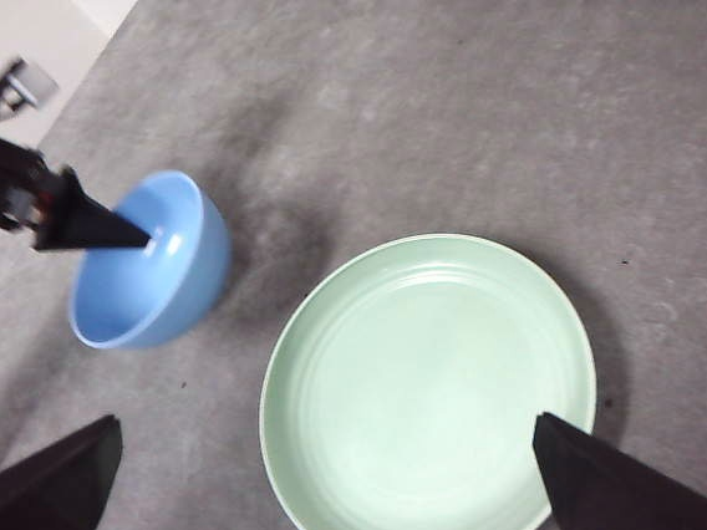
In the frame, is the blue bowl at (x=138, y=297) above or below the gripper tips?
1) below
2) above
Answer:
2)
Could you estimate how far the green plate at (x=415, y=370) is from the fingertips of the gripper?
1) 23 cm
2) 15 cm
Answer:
1)
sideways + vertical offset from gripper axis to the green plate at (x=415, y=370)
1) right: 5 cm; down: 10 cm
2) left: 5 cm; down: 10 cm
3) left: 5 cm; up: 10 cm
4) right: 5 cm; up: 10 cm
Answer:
1)
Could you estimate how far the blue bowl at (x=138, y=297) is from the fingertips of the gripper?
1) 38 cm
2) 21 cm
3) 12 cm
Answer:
1)
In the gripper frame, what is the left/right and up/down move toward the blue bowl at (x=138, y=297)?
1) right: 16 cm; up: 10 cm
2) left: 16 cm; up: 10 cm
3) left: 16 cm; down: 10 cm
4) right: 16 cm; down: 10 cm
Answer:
3)
